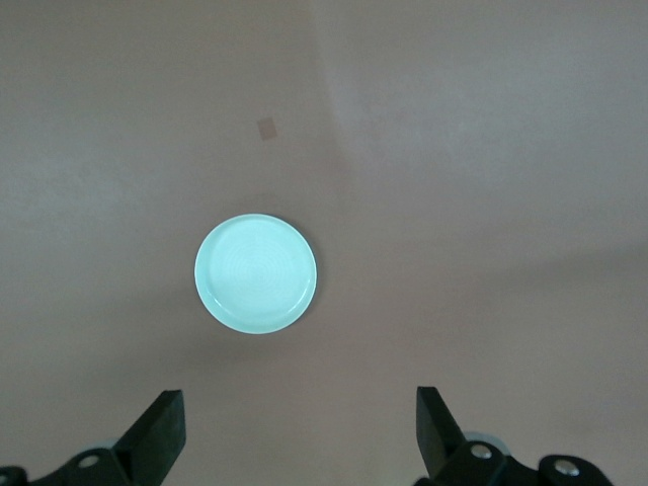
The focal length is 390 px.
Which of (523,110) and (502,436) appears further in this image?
(502,436)

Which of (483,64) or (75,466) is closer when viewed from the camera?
(75,466)

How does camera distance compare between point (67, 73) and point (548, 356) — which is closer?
point (67, 73)

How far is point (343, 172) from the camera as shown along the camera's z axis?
1.939 feet

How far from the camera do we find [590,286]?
24.19 inches

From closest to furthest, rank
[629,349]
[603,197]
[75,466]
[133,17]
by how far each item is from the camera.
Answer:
[75,466]
[133,17]
[603,197]
[629,349]

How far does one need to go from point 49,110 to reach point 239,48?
0.30 m

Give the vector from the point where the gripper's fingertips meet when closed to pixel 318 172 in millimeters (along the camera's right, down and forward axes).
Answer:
(-3, -175, 427)

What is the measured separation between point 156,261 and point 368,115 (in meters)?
0.39

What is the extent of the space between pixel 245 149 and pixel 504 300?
1.526ft

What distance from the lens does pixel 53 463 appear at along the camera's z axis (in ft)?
2.16

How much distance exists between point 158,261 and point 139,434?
535mm

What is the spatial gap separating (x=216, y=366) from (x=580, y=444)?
24.61 inches

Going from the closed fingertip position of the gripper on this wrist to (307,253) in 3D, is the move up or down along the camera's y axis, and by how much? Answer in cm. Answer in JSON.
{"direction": "up", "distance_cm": 5.3}

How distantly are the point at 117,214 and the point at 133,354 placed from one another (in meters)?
0.23

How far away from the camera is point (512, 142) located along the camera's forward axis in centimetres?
58.4

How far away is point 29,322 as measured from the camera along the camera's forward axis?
0.62 meters

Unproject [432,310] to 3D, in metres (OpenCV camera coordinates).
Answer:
(0.168, 0.100, 0.622)

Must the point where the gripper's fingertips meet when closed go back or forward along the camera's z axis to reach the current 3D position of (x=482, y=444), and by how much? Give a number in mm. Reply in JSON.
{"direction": "back", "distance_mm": 59}

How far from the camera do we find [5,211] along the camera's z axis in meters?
0.60

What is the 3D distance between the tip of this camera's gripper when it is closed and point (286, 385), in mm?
506

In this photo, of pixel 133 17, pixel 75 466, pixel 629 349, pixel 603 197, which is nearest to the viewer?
pixel 75 466

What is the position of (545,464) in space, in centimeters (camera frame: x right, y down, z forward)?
(5.5, 5.5, 9.8)

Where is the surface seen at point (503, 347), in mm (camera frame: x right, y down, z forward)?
(285, 162, 631)

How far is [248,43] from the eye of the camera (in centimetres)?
56.3

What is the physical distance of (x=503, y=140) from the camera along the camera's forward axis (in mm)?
584

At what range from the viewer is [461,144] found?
58.5cm
